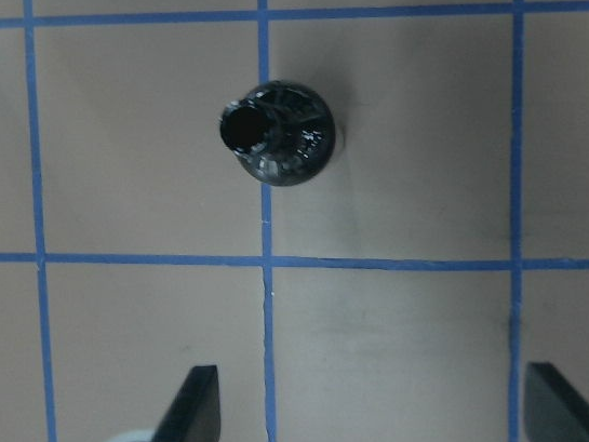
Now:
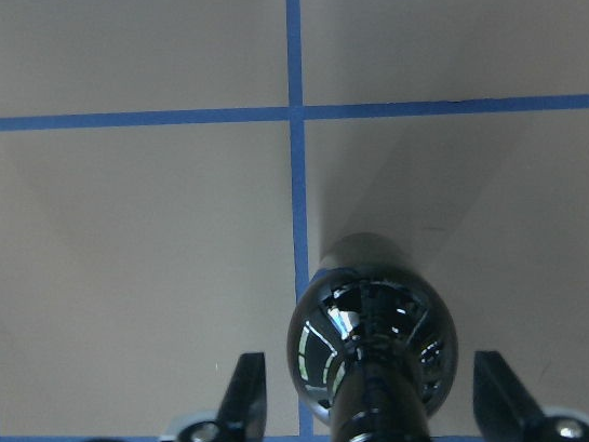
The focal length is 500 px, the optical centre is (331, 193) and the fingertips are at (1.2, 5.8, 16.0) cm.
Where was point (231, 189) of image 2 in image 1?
[214, 71]
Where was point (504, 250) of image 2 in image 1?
[413, 120]
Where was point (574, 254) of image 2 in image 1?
[465, 124]
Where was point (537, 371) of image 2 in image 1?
[436, 211]
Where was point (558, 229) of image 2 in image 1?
[454, 105]
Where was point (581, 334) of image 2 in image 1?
[469, 184]
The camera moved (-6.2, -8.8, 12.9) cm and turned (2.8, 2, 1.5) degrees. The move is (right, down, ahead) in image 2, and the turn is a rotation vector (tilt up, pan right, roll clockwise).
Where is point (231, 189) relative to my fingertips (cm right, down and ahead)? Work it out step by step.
Same point in image 1: (214, 71)
Lens distortion: small
With the camera's turn undone = (214, 71) rotated by (-2.8, -2, -1.5) degrees = (194, 99)
Parallax in y = 99 - 189 = -90 px
Pixels from centre = 99 - 193 = -94 px
Depth = (focal length * move down - pixels from centre * move ahead) / parallax = (500 * (-8.8) - (-94) * 12.9) / (-90) = (-4400 - (-1212.6)) / (-90) = -3187.4 / (-90) = 35.4 cm
Right of the camera = (x - centre x) * depth / focal length = (231 - 331) * 35.4 / 500 = -7.1 cm
Down from the camera = (y - centre y) * depth / focal length = (189 - 193) * 35.4 / 500 = -0.3 cm
Offset = (right, down, depth) - fingertips = (-7.1, -0.3, 35.4) - (1.2, 5.8, 16.0) = (-8.3, -6.1, 19.4) cm
Would closing now pinch that exact spot? no
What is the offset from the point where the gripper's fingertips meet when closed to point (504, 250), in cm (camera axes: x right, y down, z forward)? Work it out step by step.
Same point in image 1: (413, 120)
Lens distortion: small
With the camera's turn undone = (413, 120) rotated by (-2.8, -2, -1.5) degrees = (393, 143)
Parallax in x = 393 - 504 = -111 px
Pixels from centre = 393 - 331 = 62 px
Depth = (focal length * move right - pixels from centre * move ahead) / parallax = (500 * (-6.2) - 62 * 12.9) / (-111) = (-3100 - 799.8) / (-111) = -3899.8 / (-111) = 35.1 cm
Right of the camera = (x - centre x) * depth / focal length = (504 - 331) * 35.1 / 500 = 12.1 cm
Down from the camera = (y - centre y) * depth / focal length = (250 - 193) * 35.1 / 500 = 4.0 cm
Offset = (right, down, depth) - fingertips = (12.1, 4.0, 35.1) - (1.2, 5.8, 16.0) = (10.9, -1.8, 19.1) cm
Would closing now pinch that exact spot? no
